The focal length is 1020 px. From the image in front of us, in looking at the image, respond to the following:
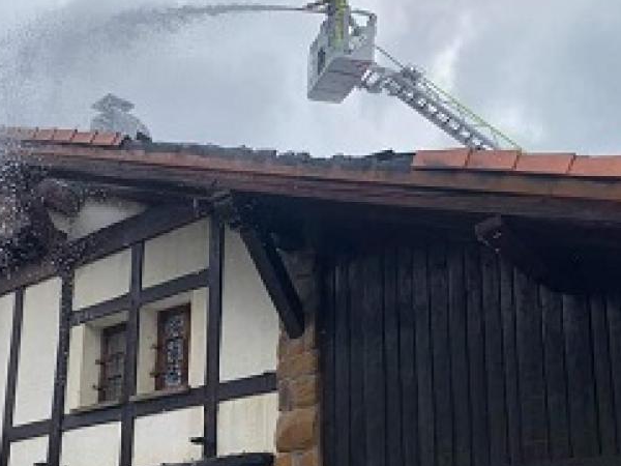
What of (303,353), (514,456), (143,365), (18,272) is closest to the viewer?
(514,456)

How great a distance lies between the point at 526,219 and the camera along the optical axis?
5870 mm

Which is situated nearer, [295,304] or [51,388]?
[295,304]

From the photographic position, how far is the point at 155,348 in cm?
940

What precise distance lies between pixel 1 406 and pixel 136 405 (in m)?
2.43

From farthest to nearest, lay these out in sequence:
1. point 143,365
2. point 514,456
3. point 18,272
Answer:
1. point 18,272
2. point 143,365
3. point 514,456

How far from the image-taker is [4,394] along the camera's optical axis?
10825 mm

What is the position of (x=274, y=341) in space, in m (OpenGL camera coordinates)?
(-0.29, -0.87, -8.14)

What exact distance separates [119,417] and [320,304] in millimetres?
2611

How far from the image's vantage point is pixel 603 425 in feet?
19.7

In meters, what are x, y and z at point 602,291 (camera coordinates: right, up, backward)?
(1.72, -0.35, -6.19)

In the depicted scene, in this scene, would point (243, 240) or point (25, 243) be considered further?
point (25, 243)

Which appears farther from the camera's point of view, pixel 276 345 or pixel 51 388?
pixel 51 388

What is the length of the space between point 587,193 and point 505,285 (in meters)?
1.54

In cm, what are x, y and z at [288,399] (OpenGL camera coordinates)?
(-17, -128, -780)

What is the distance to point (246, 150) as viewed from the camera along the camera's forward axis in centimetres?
767

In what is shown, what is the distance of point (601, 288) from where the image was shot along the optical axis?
6198 millimetres

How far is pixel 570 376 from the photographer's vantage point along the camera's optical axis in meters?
6.23

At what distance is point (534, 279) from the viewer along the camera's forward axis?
6256 millimetres

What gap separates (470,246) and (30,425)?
5514 millimetres

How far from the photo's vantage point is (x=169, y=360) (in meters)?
9.27

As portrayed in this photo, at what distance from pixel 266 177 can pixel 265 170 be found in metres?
0.05

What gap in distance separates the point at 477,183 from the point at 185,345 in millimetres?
4112
